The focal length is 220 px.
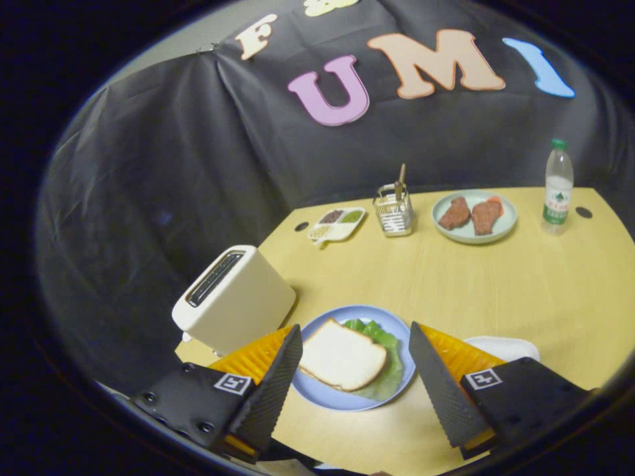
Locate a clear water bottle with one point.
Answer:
(557, 186)

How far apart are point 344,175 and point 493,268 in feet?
2.195

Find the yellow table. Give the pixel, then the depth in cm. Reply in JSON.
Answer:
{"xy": [524, 284], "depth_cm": 22.4}

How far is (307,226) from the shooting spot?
2.513 feet

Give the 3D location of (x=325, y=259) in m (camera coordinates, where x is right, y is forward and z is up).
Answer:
(0.018, 0.550, -0.062)

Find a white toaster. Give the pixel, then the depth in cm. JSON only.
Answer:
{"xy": [235, 297], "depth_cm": 34.0}

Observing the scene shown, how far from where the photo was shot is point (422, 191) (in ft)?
2.270

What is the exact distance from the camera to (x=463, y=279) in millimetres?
309

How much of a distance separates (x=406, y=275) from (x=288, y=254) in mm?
375

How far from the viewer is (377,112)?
22.51 inches

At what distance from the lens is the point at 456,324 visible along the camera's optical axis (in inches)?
9.83

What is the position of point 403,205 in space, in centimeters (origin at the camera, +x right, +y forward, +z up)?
(18.9, 45.1, 8.4)

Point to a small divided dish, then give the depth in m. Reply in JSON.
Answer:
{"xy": [336, 225], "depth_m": 0.641}

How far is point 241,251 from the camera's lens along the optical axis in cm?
40.5

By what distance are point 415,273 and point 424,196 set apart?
0.340 m

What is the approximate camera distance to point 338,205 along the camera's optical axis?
0.807 m

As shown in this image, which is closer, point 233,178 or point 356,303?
point 356,303

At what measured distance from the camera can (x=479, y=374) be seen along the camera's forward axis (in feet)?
0.171

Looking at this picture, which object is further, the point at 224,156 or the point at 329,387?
the point at 224,156

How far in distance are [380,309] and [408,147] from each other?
589mm

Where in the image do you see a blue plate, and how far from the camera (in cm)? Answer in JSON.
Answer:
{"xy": [333, 396], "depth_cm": 22.1}

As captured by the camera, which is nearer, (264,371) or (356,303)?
(264,371)

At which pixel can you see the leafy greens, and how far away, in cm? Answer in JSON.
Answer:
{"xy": [393, 363], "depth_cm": 23.3}
